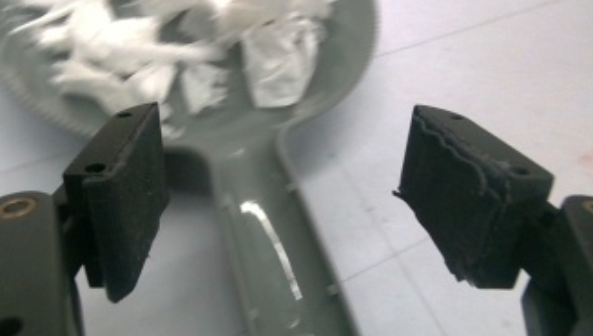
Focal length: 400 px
Prompt: Guess how far the spot at pixel (403, 220) is from the lens. Report lengths in cm.
Response: 16.7

Prompt: depth of the spot at pixel (38, 29)
Report lengths in cm.
Response: 16.6

Prompt: the camera and the spot at pixel (49, 53) more than 7 cm apart? (yes/no)
Response: Yes

Prompt: What is the depth value of the spot at pixel (416, 264)? Report lengths in cm.
Response: 15.9

